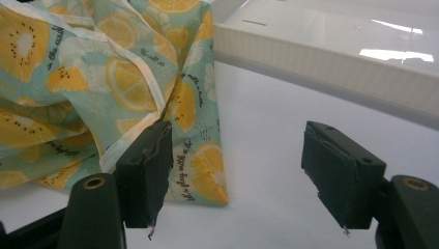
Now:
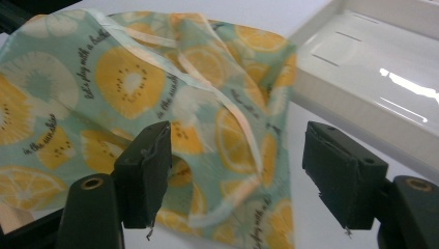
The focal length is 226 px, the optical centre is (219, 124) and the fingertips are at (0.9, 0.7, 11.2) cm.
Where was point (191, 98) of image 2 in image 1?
[77, 45]
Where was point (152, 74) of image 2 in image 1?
[38, 29]
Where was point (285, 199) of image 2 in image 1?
[210, 143]
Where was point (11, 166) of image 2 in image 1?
out of view
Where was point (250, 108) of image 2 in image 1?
[155, 58]
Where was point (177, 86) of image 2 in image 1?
[63, 36]
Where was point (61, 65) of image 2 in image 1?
out of view
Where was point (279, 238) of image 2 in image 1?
[205, 179]
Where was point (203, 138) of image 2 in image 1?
[90, 78]
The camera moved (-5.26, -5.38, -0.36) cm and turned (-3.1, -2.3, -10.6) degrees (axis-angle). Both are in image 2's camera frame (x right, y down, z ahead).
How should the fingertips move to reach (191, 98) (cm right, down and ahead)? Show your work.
Match in image 1: (77, 45)
Lens distortion: small
Corrected for the turn = (77, 45) rotated by (3.1, 2.3, 10.6) degrees = (104, 9)
Disparity in y = 9 - 98 = -89 px
Pixels from centre = 9 - 124 = -115 px
Depth = (focal length · move down - pixels from centre · move ahead) / disparity = (226 · (-5.38) - (-115) · (-0.36)) / (-89) = (-1215.88 - 41.4) / (-89) = -1257.28 / (-89) = 14.1 cm
Right of the camera = (x - centre x) · depth / focal length = (191 - 219) · 14.1 / 226 = -1.7 cm
Down from the camera = (y - centre y) · depth / focal length = (98 - 124) · 14.1 / 226 = -1.6 cm
Offset = (right, down, depth) - fingertips = (-1.7, -1.6, 14.1) - (0.9, 0.7, 11.2) = (-2.6, -2.3, 2.9) cm
Between the fingers? no
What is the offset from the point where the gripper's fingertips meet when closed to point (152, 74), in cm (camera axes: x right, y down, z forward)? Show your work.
Match in image 1: (38, 29)
Lens distortion: small
Corrected for the turn = (38, 29) rotated by (3.1, 2.3, 10.6) degrees = (69, -14)
Disparity in y = -14 - 74 = -88 px
Pixels from centre = -14 - 124 = -138 px
Depth = (focal length · move down - pixels from centre · move ahead) / disparity = (226 · (-5.38) - (-138) · (-0.36)) / (-88) = (-1215.88 - 49.68) / (-88) = -1265.56 / (-88) = 14.4 cm
Right of the camera = (x - centre x) · depth / focal length = (152 - 219) · 14.4 / 226 = -4.3 cm
Down from the camera = (y - centre y) · depth / focal length = (74 - 124) · 14.4 / 226 = -3.2 cm
Offset = (right, down, depth) - fingertips = (-4.3, -3.2, 14.4) - (0.9, 0.7, 11.2) = (-5.2, -3.9, 3.2) cm
Between the fingers? no
